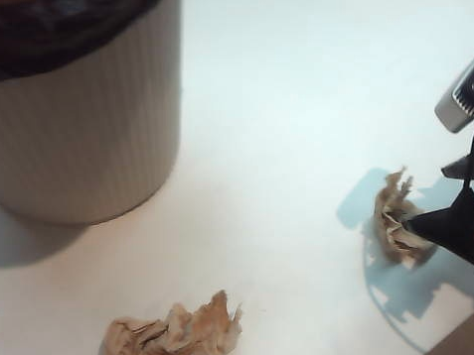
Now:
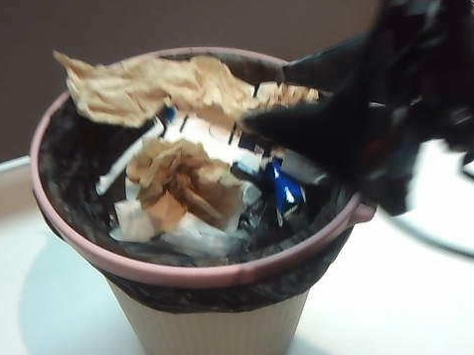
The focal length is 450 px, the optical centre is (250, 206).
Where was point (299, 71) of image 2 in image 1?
out of view
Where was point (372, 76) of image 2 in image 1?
moved
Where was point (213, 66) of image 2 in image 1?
out of view
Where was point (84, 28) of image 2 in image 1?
out of view
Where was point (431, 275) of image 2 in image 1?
[332, 101]
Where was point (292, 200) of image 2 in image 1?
out of view
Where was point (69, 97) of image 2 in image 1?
out of view
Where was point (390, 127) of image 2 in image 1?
moved
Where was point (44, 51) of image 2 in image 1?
out of view
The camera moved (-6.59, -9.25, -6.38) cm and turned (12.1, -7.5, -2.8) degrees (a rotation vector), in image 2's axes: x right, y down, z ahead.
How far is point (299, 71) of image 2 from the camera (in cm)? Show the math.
Match in image 1: out of view, so can't triangulate
Depth ≈ 28.4 cm
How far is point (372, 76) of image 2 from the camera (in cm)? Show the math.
Match in image 1: it moved, so can't triangulate
Depth ≈ 20.3 cm
